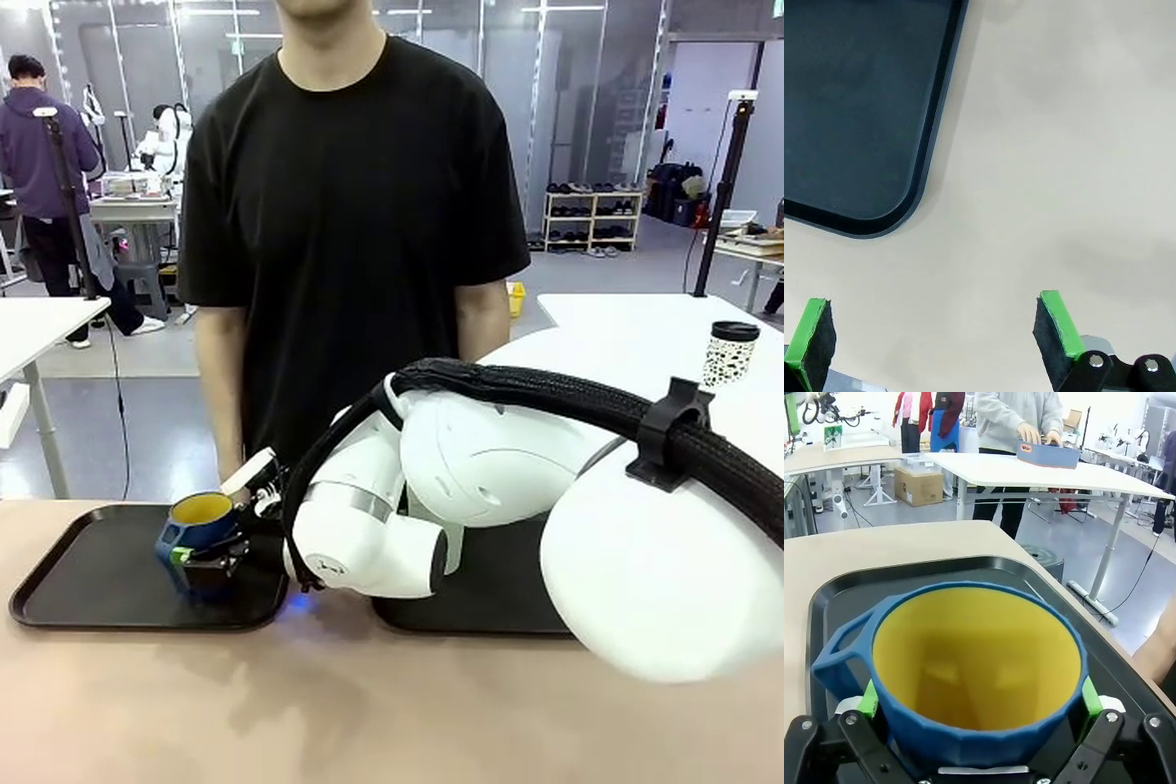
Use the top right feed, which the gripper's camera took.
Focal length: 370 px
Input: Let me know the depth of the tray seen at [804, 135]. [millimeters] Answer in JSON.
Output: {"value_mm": 297}
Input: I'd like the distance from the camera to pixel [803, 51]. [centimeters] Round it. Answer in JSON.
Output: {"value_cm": 28}
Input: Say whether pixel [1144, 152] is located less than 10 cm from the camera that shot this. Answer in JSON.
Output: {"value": false}
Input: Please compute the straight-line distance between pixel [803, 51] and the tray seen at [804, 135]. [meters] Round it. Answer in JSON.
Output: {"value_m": 0.08}
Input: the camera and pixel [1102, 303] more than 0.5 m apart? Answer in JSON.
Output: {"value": false}
